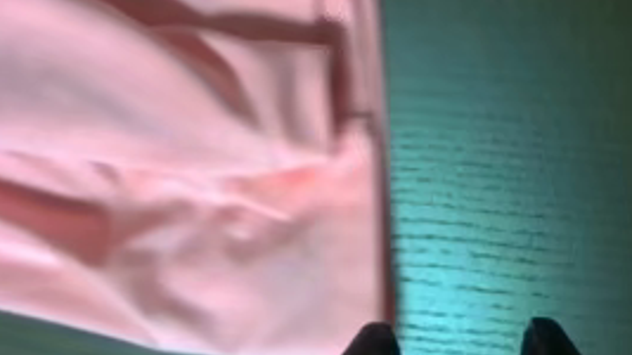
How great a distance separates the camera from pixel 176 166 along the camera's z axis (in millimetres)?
253

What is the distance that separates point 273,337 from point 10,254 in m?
0.094

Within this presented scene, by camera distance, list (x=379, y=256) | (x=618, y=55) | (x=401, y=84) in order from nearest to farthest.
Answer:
(x=618, y=55) → (x=401, y=84) → (x=379, y=256)

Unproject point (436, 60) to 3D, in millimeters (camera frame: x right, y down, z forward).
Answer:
(35, -34, 219)

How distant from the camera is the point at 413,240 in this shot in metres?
0.243

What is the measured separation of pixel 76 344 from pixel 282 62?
13.9 cm

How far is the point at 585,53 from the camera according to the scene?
0.668 feet

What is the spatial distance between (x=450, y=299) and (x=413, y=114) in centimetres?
6.2

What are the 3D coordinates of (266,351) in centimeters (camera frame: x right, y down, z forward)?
(-1.5, 5.8, 27.3)

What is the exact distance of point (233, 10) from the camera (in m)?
0.232

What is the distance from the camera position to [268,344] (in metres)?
0.272

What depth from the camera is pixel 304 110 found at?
0.757ft

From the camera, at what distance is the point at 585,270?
22.8cm

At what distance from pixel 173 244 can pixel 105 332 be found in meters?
0.047

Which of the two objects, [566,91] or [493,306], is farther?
[493,306]

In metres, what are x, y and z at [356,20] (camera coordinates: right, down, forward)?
(0.012, -0.046, 0.221)

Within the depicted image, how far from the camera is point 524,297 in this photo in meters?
0.238

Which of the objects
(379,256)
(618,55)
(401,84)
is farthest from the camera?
(379,256)

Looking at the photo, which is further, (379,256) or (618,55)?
(379,256)

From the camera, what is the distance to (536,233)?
9.01 inches

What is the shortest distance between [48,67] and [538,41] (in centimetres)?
15.0

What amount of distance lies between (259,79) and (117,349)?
4.81 inches
